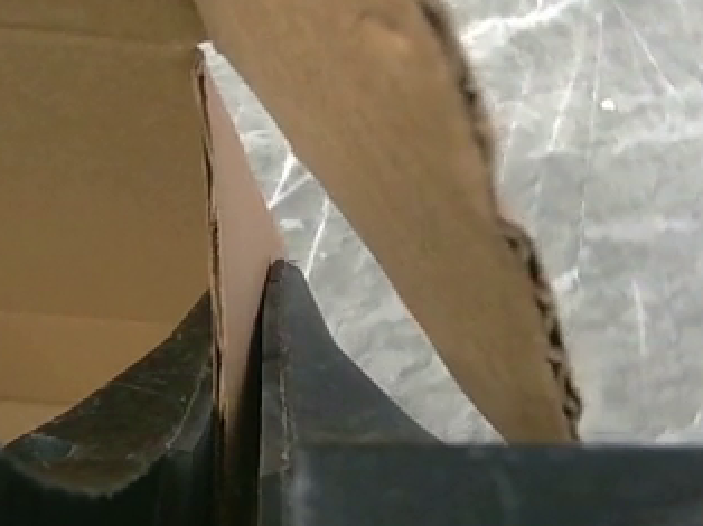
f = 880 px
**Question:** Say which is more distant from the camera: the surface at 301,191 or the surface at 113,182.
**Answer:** The surface at 301,191.

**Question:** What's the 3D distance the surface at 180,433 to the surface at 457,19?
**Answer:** 13 in.

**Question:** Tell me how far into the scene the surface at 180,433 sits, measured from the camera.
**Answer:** 3 in.

